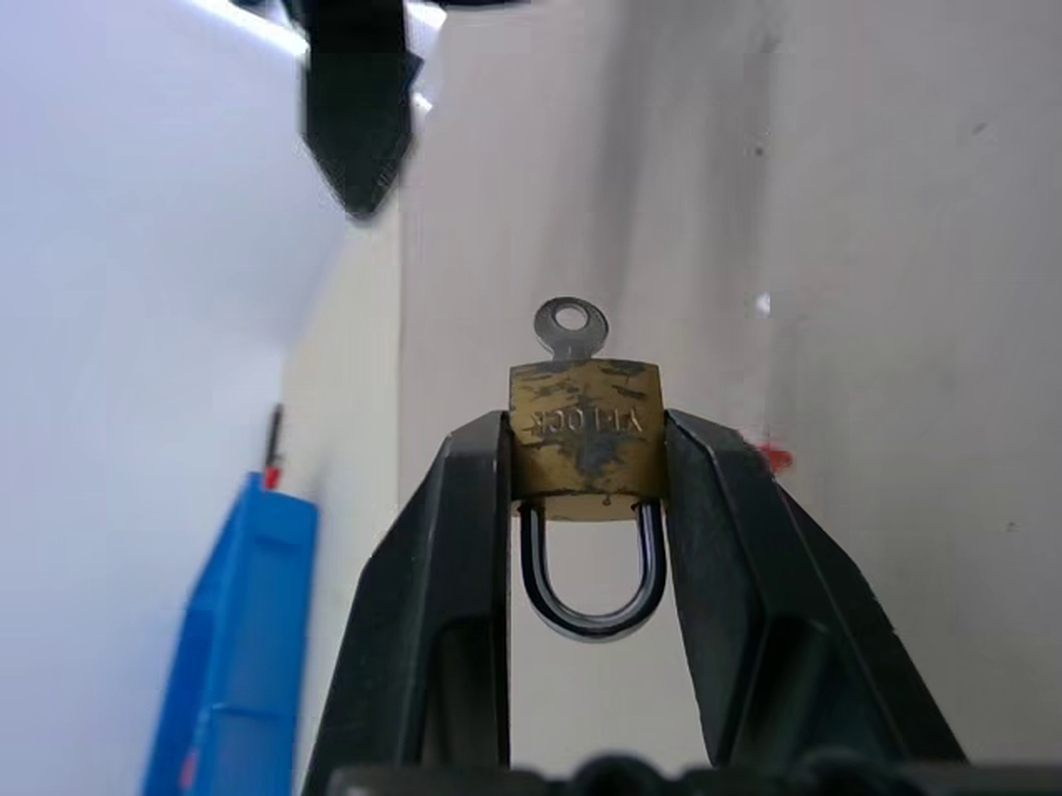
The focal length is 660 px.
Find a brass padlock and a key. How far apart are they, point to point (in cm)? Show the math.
Brass padlock: pixel (588, 446), depth ≈ 9.0 cm
Key: pixel (566, 329), depth ≈ 10.9 cm
Difference across the image ≈ 1.8 cm
Depth difference = 10.9 - 9.0 = 1.9 cm
Distance = √(difference across the image² + depth difference²) = √(1.8² + 1.9²) = 2.6 cm
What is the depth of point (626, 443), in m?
0.090
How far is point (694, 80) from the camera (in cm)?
23.2
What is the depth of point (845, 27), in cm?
17.5
